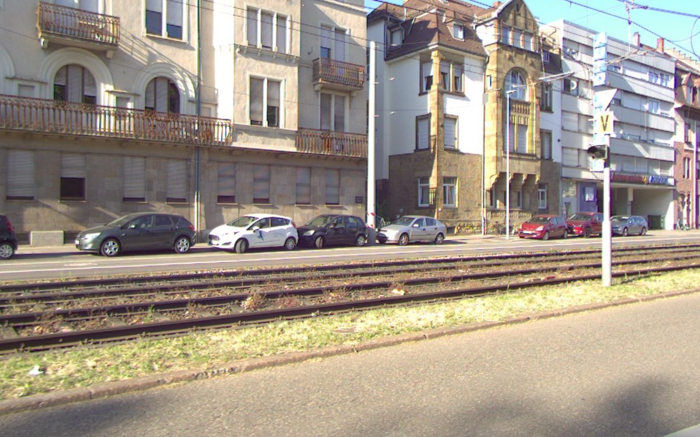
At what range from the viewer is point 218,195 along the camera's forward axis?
2575cm

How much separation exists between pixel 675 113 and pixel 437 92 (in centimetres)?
3529

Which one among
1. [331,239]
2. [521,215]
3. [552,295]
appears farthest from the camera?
[521,215]

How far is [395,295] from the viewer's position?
918cm

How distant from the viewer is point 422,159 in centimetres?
3602

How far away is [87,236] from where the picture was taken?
1765 centimetres

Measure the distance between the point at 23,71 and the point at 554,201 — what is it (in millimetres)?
37940

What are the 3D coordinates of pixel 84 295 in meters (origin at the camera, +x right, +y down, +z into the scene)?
(-4.05, 1.14, 7.83)

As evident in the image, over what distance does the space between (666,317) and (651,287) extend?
2.63 meters

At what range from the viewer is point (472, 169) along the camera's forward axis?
124 ft

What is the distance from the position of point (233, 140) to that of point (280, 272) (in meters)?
13.8

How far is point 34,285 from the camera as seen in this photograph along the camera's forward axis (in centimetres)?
934

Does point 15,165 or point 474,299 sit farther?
point 15,165

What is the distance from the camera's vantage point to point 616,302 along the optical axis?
8.90m

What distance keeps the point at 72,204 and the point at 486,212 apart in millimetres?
26936

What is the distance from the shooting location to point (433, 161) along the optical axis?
3533cm

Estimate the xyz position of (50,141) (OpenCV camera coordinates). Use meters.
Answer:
(-12.14, -3.01, 20.52)

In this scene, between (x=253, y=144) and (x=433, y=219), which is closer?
(x=253, y=144)

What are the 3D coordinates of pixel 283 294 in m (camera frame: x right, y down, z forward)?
(-1.18, 1.28, 9.32)

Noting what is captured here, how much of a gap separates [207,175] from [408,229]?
1028 cm

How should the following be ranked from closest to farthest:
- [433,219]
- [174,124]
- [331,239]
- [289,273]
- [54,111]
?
[289,273]
[54,111]
[174,124]
[331,239]
[433,219]

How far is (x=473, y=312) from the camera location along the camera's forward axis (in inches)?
289
